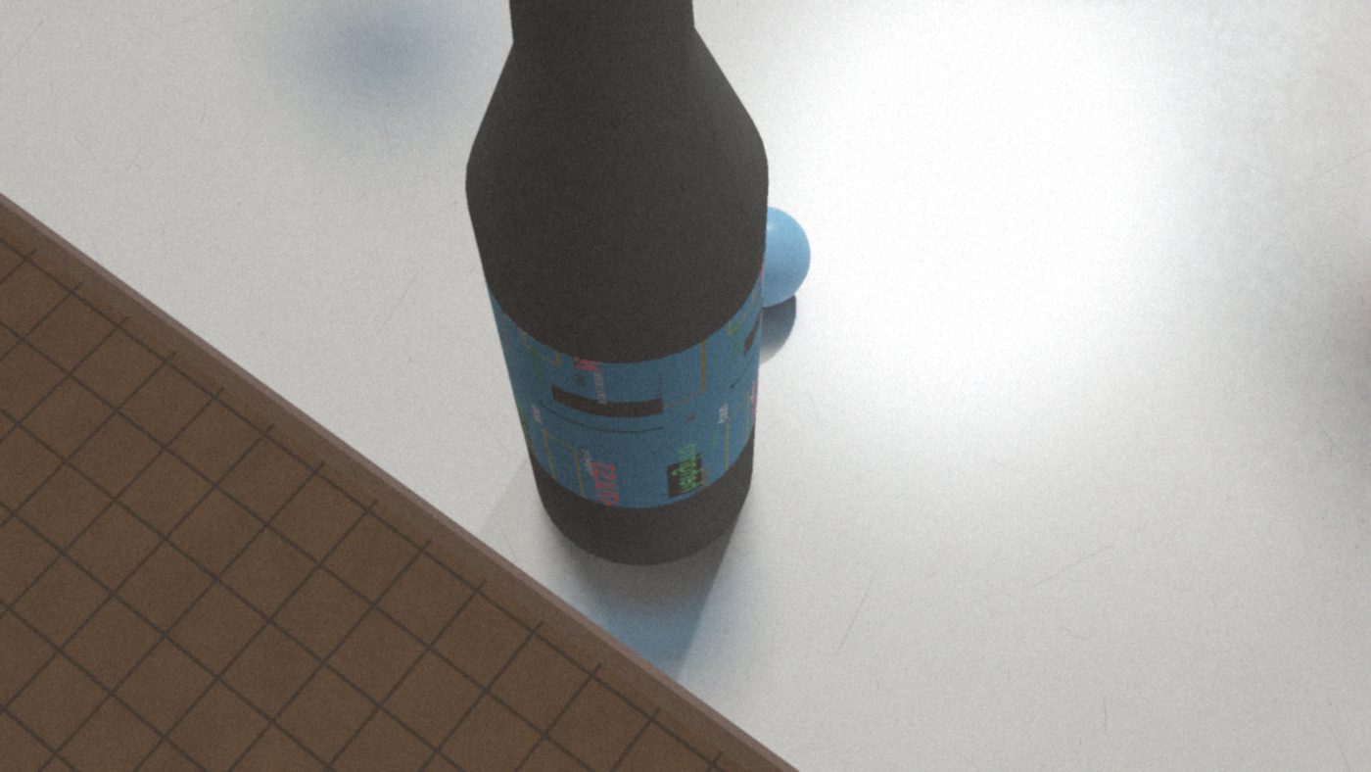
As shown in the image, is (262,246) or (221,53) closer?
(262,246)

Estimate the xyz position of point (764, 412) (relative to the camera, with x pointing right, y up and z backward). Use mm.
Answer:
(22, -7, -443)

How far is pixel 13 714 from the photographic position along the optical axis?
1238 mm

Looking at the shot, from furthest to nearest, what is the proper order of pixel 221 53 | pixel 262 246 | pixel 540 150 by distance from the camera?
pixel 221 53 > pixel 262 246 > pixel 540 150

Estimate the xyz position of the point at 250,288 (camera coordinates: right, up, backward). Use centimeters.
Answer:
(-12.7, 2.8, -46.4)

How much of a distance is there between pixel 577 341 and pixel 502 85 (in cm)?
5.5

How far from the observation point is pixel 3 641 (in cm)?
126.6

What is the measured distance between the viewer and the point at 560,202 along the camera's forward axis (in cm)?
28.5

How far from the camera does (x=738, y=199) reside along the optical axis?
0.300m

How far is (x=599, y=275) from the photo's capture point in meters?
0.295

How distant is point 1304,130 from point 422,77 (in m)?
0.271

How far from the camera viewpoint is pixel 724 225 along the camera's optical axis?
29.8 centimetres

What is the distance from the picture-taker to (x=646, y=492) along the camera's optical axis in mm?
379

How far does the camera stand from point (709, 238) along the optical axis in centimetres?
29.7

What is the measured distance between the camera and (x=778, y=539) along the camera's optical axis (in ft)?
1.397

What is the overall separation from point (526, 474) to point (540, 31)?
19.7cm

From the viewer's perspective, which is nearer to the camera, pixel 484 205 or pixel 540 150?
pixel 540 150

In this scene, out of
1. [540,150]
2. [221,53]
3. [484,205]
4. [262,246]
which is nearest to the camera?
[540,150]

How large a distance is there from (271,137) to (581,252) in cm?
23.0

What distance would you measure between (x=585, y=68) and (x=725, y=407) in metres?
0.116

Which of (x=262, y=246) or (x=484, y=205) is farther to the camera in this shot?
(x=262, y=246)

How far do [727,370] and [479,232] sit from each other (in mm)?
66

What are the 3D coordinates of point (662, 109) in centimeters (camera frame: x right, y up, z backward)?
(-0.4, 4.8, -27.4)
